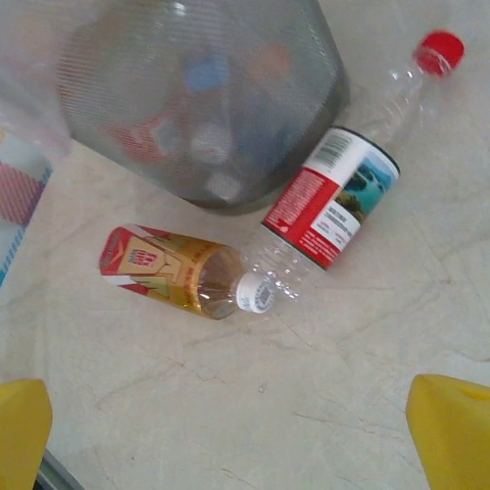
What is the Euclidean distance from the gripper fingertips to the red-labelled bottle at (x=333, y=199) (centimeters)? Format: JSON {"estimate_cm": 21.4}
